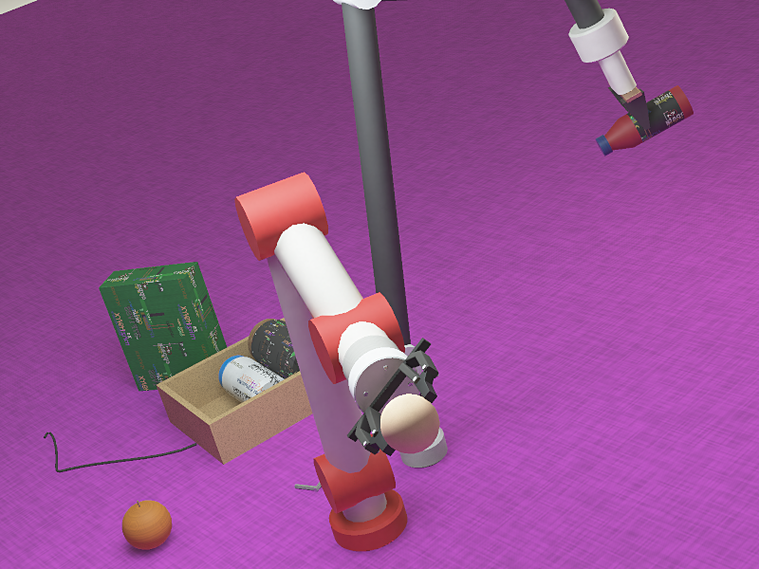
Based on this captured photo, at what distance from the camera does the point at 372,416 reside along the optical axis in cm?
124.0

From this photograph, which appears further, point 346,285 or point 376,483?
point 376,483

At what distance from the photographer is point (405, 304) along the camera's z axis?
1688mm

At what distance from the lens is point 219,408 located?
206.5 cm

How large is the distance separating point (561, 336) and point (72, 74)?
3.08 metres

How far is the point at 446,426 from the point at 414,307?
411mm

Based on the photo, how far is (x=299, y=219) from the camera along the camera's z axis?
1.40 meters

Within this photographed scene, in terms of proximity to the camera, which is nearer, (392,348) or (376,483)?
(392,348)

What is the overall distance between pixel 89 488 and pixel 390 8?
2719mm

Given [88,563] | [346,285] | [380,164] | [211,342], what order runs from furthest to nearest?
[211,342] > [88,563] > [380,164] > [346,285]

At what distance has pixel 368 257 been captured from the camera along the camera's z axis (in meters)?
2.47

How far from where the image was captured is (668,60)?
10.119 ft

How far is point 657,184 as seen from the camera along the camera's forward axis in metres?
2.44

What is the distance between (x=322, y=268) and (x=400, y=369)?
7.57 inches

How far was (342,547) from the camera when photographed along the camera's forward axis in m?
1.65

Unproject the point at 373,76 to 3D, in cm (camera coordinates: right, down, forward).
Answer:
(-0.8, -26.4, 156.1)

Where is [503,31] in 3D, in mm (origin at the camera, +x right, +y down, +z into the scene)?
(370, -755, 3677)
